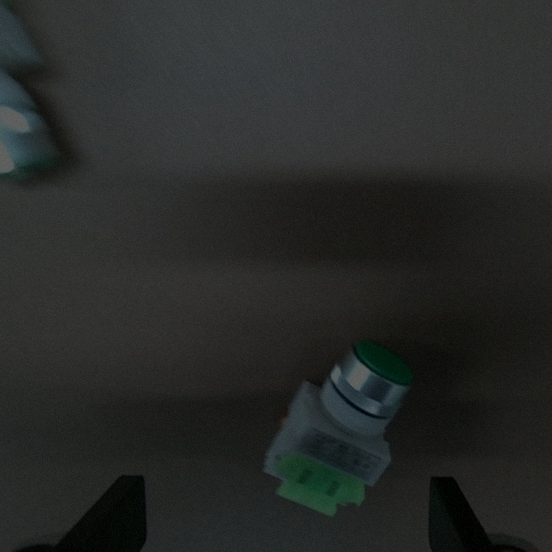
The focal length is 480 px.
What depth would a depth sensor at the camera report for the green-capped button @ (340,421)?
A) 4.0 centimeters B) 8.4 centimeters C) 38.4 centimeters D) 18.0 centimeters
D
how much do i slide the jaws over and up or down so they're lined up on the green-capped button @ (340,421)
Right: 1.8 centimeters, then up: 1.7 centimeters.
